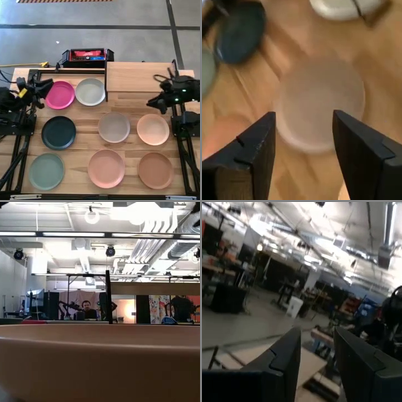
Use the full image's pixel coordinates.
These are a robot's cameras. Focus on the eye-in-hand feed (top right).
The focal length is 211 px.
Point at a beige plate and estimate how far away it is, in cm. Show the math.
Location: (320, 102)
Endpoints: (286, 142), (349, 65)
Apparent size = √((349 - 286)² + (142 - 65)²) = 99 px
Actual size ≈ 18.9 cm
Depth = focal length · actual size / apparent size = 211 · 18.9 / 99 = 40.3 cm
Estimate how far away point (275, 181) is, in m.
0.41
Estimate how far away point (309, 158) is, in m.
0.38
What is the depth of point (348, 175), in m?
0.09
